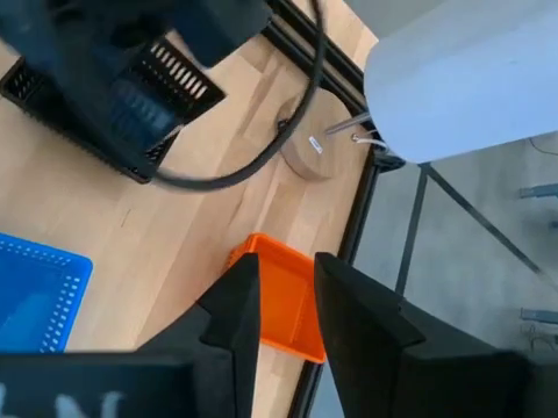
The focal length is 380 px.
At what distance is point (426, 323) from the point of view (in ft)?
0.223

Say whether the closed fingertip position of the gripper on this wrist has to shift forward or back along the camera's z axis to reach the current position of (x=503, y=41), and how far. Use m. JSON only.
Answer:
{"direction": "forward", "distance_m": 0.217}

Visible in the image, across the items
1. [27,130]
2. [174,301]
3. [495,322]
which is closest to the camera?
[27,130]

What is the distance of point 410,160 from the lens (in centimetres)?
46.1

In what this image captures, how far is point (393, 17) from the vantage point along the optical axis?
2180 mm

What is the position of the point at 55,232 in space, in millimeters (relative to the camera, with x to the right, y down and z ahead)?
(-232, 25, 368)

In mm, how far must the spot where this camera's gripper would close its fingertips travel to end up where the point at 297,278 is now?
441

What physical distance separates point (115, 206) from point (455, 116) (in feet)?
1.218

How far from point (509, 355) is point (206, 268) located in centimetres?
45.4

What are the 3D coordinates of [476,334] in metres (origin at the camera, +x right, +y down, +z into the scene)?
(1.151, 0.743, 2.285)

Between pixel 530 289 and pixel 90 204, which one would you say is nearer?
pixel 90 204

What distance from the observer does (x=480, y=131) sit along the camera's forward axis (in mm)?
387

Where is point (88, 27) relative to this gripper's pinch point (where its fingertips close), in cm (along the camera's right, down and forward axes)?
(-9.0, -10.3, 5.6)

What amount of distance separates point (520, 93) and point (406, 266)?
1719 millimetres

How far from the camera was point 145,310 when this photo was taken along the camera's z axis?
41.9cm

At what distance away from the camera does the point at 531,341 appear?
2710 millimetres

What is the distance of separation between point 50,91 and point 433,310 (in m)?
2.092

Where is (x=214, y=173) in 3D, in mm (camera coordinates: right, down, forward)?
(-88, -47, 496)

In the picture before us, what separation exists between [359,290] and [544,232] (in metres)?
3.563

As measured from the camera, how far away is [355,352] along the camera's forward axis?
0.253 feet

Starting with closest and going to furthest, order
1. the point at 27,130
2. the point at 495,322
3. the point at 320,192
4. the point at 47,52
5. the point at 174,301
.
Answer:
the point at 47,52, the point at 27,130, the point at 174,301, the point at 320,192, the point at 495,322

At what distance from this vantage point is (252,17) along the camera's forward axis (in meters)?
0.213

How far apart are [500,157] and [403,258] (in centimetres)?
134.6

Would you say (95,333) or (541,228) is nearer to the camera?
(95,333)

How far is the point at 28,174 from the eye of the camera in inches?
14.09

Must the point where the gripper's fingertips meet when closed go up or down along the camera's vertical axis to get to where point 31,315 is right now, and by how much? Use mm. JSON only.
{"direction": "down", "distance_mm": 85}

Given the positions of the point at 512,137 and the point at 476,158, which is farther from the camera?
the point at 476,158
